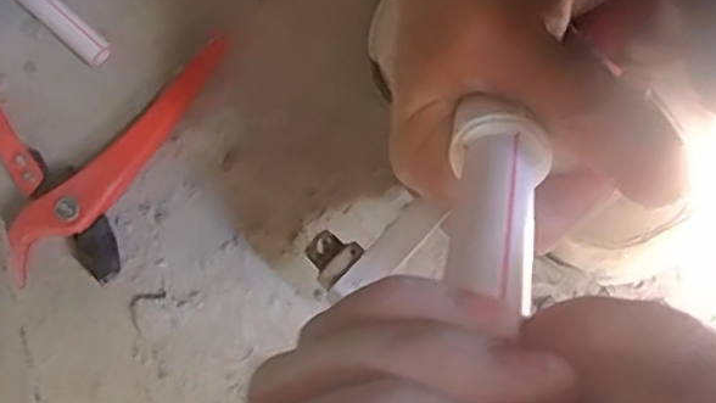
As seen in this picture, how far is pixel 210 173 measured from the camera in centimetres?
51.0

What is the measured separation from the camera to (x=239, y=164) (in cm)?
51.3

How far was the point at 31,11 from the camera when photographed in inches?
20.12

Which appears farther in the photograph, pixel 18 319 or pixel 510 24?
pixel 18 319

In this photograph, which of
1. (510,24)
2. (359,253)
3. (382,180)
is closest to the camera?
(510,24)

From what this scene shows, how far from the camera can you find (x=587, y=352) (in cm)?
14.6

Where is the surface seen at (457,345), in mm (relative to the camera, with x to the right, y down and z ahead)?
(17, 25, 136)

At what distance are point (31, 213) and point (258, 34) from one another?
0.651 feet

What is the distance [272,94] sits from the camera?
0.528 meters

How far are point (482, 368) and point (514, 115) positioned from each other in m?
0.105

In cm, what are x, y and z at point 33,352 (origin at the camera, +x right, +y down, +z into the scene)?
(-20.7, 9.6, 47.1)

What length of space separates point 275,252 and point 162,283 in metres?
0.078

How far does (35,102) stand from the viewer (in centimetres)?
51.1

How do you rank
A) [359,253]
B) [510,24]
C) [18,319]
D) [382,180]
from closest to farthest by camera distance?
1. [510,24]
2. [359,253]
3. [18,319]
4. [382,180]

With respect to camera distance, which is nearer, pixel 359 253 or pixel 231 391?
pixel 359 253

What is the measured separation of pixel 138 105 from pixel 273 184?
112 millimetres

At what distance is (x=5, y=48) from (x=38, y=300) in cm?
18.1

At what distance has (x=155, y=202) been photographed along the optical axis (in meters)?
0.504

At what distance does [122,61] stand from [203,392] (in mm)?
233

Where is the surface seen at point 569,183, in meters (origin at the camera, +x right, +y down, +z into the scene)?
(0.064, -0.006, 0.237)

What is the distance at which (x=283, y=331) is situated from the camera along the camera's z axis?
0.502 metres

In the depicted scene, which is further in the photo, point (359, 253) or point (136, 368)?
point (136, 368)

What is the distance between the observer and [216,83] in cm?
51.7
